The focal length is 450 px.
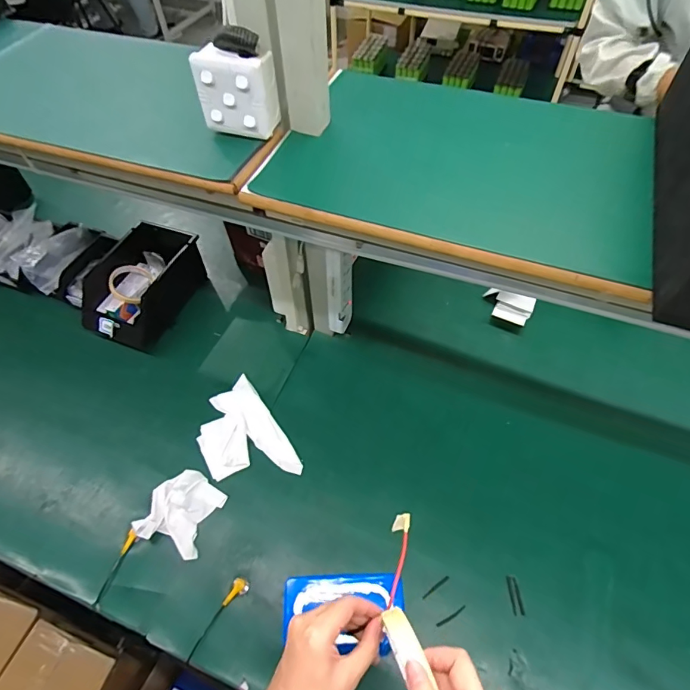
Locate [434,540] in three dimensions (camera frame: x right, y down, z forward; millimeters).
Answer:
(144, 315, 725)

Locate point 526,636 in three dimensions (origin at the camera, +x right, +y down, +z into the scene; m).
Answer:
(0.259, 0.416, 0.642)

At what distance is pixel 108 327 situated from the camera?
3.069 feet

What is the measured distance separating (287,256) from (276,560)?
50.0 cm

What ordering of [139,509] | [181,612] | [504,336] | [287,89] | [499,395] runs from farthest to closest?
[504,336] → [499,395] → [139,509] → [181,612] → [287,89]

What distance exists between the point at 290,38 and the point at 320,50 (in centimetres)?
3.7

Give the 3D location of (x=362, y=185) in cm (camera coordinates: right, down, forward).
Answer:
(2.1, -18.8, 53.0)

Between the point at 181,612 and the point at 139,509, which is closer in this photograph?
the point at 181,612

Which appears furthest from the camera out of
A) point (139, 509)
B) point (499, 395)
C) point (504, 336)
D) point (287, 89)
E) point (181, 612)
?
point (504, 336)

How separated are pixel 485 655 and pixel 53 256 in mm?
1176

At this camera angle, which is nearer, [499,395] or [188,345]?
[499,395]

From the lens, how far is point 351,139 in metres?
0.570

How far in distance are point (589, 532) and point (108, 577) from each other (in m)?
0.761

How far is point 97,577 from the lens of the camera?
701 millimetres

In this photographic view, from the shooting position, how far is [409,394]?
2.735 feet

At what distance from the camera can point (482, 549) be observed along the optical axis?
0.716 meters

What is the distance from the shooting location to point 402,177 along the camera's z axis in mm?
532

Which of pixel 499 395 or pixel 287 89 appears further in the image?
pixel 499 395

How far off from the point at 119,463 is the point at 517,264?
737 mm

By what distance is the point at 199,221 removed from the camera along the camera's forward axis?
127.7 centimetres

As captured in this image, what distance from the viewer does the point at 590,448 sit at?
78.3 centimetres

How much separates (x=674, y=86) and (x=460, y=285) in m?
0.527

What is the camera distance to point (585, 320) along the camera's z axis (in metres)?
0.936
